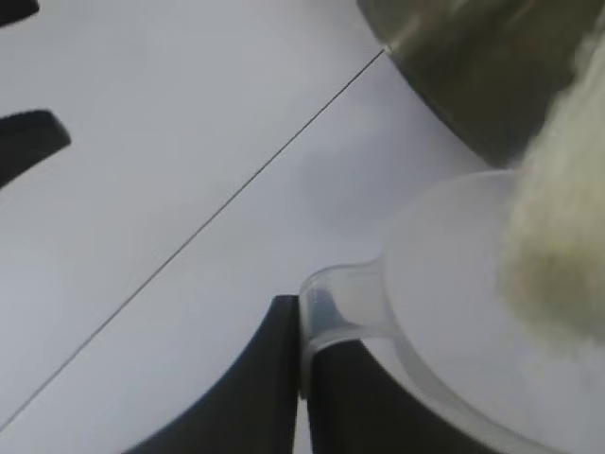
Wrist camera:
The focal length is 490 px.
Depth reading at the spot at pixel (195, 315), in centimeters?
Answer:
47.2
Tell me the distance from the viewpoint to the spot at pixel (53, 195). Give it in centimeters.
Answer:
51.8
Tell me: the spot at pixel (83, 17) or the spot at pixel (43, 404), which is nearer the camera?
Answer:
spot at pixel (43, 404)
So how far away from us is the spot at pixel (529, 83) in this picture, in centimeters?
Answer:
22.7
